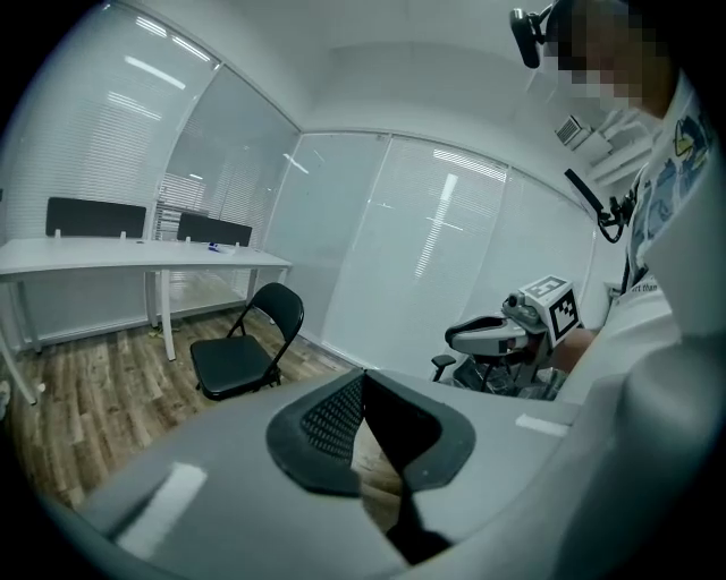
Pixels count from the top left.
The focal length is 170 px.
How far from pixel (419, 177) is pixel (360, 247)? Use cm. No need to be exact. ~86 cm
What is the distance between the camera and pixel (419, 177)? Use cm. No need to be exact. ~136 cm
How far away from the viewer does pixel (267, 290) sit? Use cm. No need to be exact. ~93 cm
Estimate how far from the lens pixel (334, 324) is. Use cm. No need to be exact. ~173 cm
distance from pixel (266, 151) to pixel (435, 315)? Use cm. No need to be exact. ~243 cm
